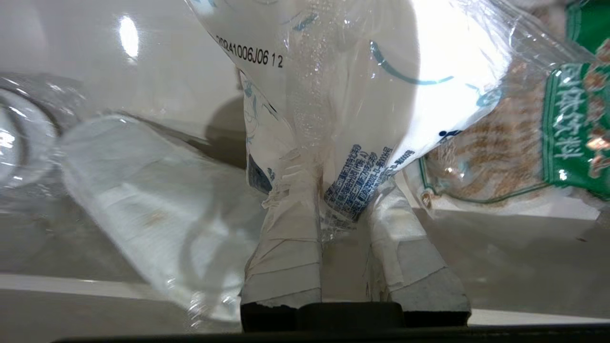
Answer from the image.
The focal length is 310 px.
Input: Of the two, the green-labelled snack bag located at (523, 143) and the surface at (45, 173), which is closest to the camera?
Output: green-labelled snack bag located at (523, 143)
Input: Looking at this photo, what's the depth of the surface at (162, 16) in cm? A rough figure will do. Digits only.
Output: 29
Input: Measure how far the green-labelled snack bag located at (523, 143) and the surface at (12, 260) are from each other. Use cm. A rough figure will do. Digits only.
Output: 45
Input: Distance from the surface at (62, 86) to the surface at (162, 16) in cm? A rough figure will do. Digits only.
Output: 13
